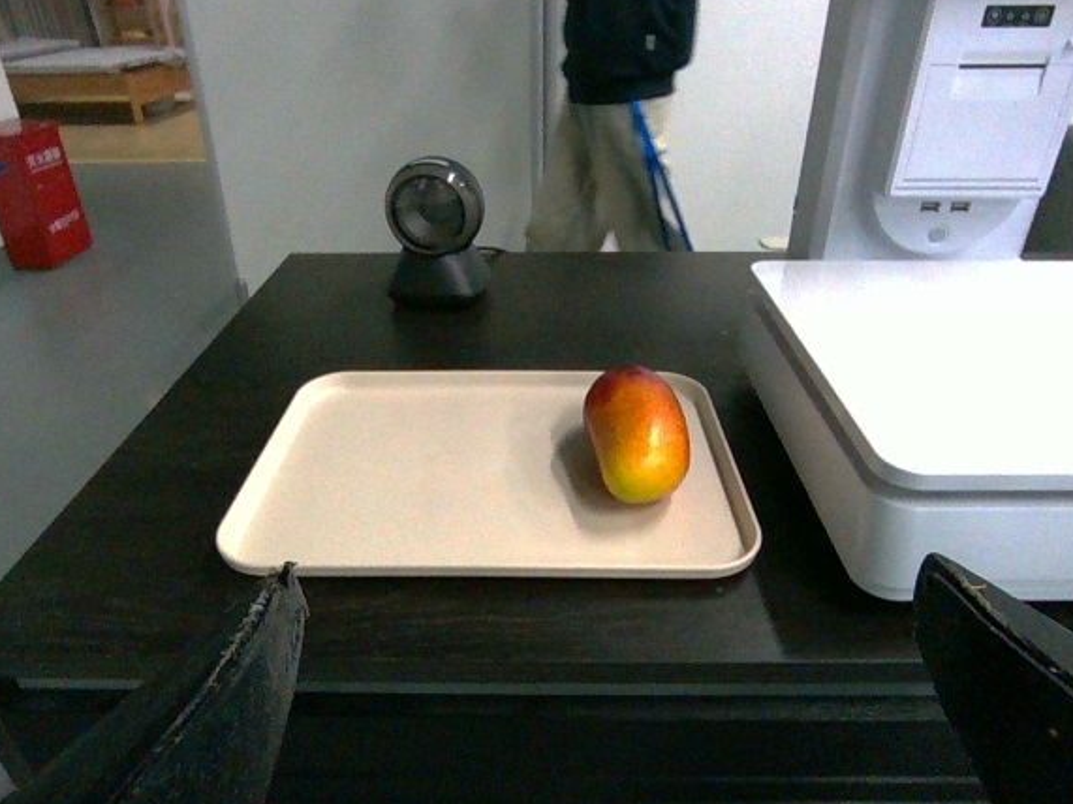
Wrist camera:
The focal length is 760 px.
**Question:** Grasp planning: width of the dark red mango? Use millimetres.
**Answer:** 58 millimeters

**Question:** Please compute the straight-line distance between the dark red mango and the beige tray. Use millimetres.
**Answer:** 148 millimeters

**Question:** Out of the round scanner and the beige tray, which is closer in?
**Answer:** the beige tray

